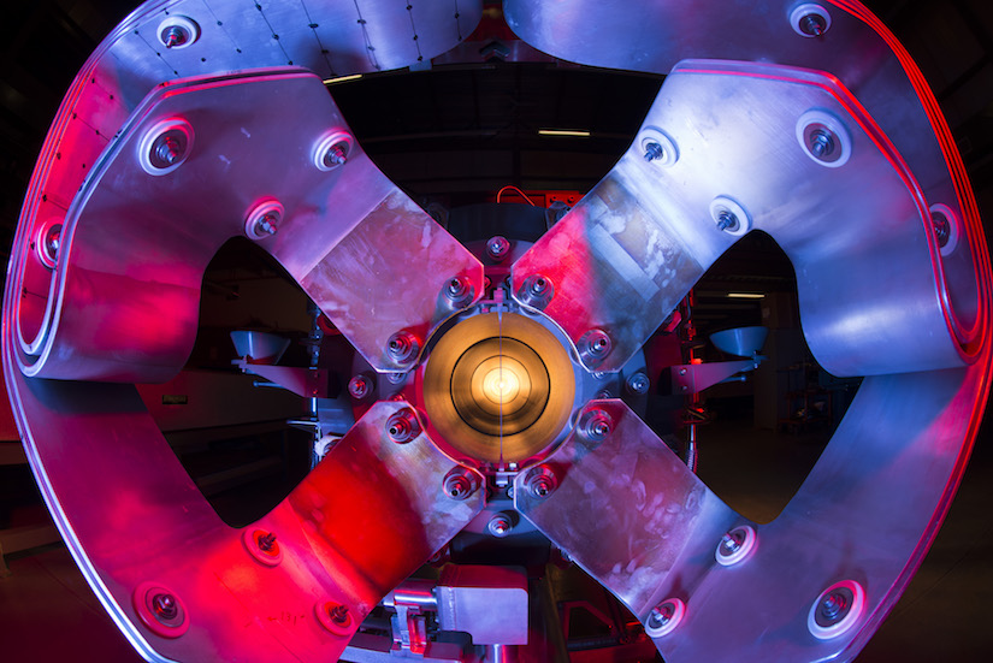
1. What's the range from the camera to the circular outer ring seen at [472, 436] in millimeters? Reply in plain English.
Around 756 mm.
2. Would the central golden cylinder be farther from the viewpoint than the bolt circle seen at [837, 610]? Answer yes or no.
yes
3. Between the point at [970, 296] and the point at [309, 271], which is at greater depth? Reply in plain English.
The point at [309, 271].
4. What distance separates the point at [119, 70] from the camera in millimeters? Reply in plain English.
The depth is 591 mm.
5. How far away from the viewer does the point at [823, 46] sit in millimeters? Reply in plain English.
I'd say 549 mm.
